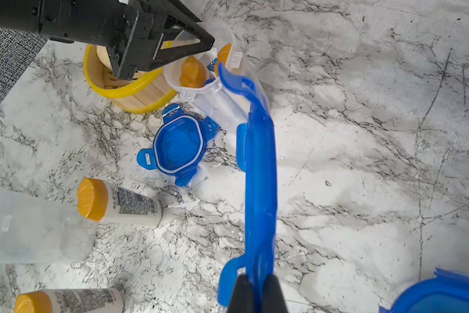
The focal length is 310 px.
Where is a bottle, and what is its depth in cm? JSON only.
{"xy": [106, 202], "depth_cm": 32.6}
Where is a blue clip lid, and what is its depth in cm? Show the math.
Position in the image: (185, 133)
Edges: (162, 171), (192, 115)
Apparent span = sqrt((192 - 162)**2 + (171 - 115)**2) = 64 px
Actual span ~ 8.7 cm
Distance from the camera = focal length * actual span / apparent span = 310 * 8.7 / 64 = 42.1 cm
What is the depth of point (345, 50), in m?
0.421
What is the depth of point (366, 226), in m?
0.332
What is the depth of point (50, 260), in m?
0.385
